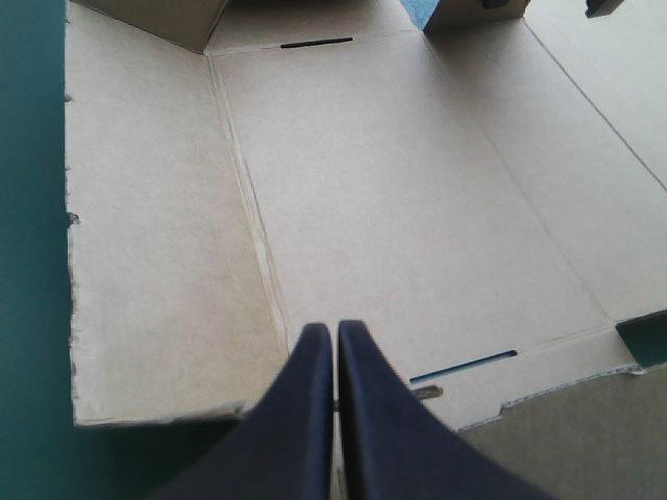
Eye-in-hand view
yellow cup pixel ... No yellow cup in view
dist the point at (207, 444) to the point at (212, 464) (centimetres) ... 18.8
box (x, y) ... (396, 208)
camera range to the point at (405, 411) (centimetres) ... 7.9
